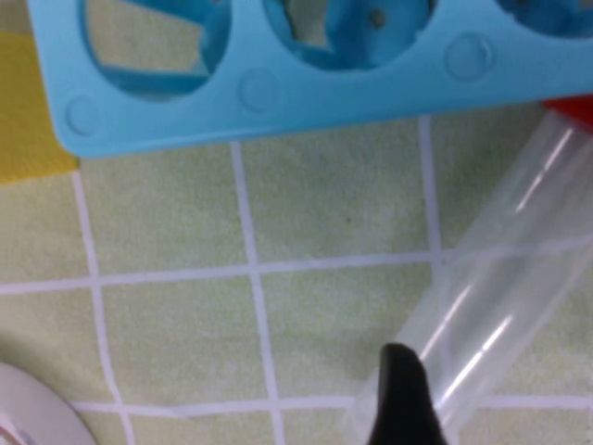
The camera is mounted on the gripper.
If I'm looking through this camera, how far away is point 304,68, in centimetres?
Approximately 8.1 centimetres

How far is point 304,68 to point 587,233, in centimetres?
Approximately 9.1 centimetres

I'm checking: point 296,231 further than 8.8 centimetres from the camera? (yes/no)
Yes

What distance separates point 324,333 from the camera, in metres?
Approximately 0.154 metres

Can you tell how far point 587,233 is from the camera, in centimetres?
Approximately 13.5 centimetres

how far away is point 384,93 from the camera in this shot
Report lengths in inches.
Approximately 3.2 inches

